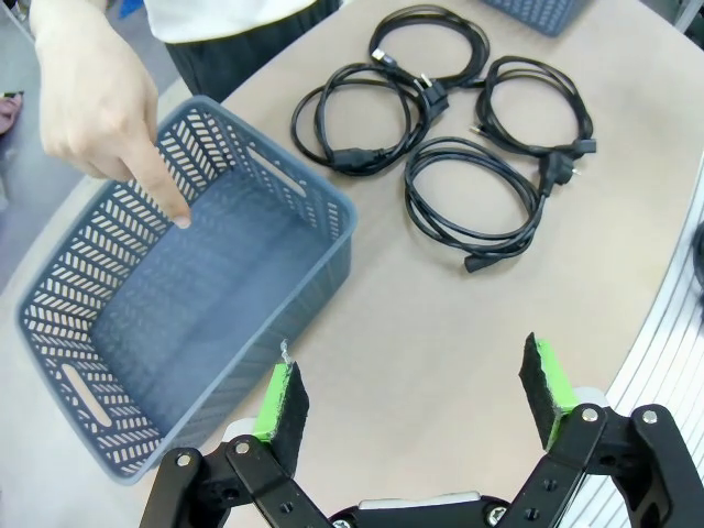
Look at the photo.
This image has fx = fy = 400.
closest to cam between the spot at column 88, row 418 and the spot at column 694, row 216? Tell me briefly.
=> The spot at column 88, row 418, I think.
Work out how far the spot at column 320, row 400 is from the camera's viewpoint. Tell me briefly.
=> About 38.5 centimetres from the camera.
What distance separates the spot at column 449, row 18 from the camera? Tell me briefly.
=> It's 50.9 centimetres away.
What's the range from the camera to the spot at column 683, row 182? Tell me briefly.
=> 42.9 centimetres from the camera.
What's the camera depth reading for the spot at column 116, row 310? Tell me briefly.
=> Close to 42.1 centimetres.
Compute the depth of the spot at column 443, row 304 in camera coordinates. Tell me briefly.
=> It's roughly 40.5 centimetres from the lens.
